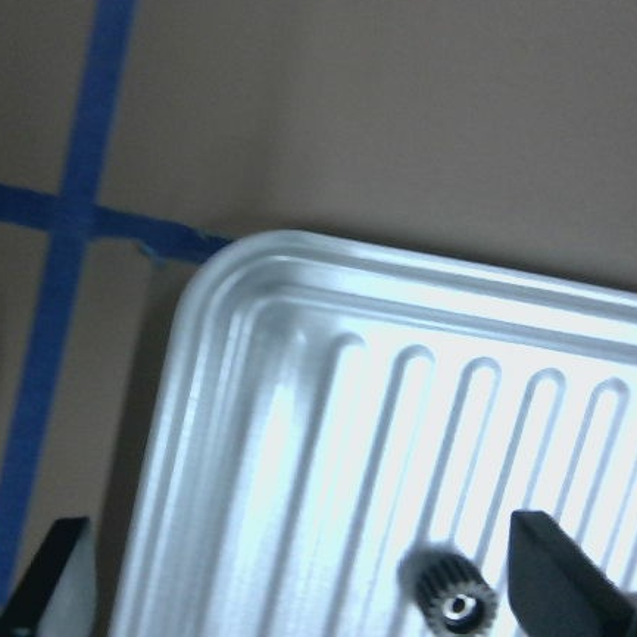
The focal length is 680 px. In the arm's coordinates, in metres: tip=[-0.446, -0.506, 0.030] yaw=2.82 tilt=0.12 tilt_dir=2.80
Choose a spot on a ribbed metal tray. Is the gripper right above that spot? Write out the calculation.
Ribbed metal tray: at (365, 402)
Where the gripper would land: (273, 474)
Offset right in the picture: about 0.026 m
Offset up in the picture: about 0.019 m
Picture right, in the arm's axes = (cos(yaw), sin(yaw)) = (cos(2.82), sin(2.82)) = (-0.949, 0.316)
Picture up, in the arm's axes = (-sin(yaw), cos(yaw)) = (-0.316, -0.949)
Move = offset right * picture right + offset up * picture up = 0.026 * (-0.949, 0.316) + 0.019 * (-0.316, -0.949) = (-0.031, -0.010) m
Goal = tip + move = (-0.446, -0.506) + (-0.031, -0.010) = (-0.477, -0.516) m
Length of the move = sqrt((-0.031)^2 + (-0.010)^2) = 0.033 m
Lined up (within 0.02 m)? 0.033 >= 0.02, so no
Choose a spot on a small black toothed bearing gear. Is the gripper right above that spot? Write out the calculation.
Small black toothed bearing gear: at (456, 600)
Where the gripper would land: (273, 474)
Offset right in the picture: about 0.055 m
Offset up in the picture: about -0.044 m
Picture right, in the arm's axes = (cos(yaw), sin(yaw)) = (cos(2.82), sin(2.82)) = (-0.949, 0.316)
Picture up, in the arm's axes = (-sin(yaw), cos(yaw)) = (-0.316, -0.949)
Move = offset right * picture right + offset up * picture up = 0.055 * (-0.949, 0.316) + (-0.044) * (-0.316, -0.949) = (-0.038, 0.059) m
Goal = tip + move = (-0.446, -0.506) + (-0.038, 0.059) = (-0.484, -0.447) m
Length of the move = sqrt((-0.038)^2 + 0.059^2) = 0.070 m
Lined up (within 0.02 m)? 0.070 >= 0.02, so no
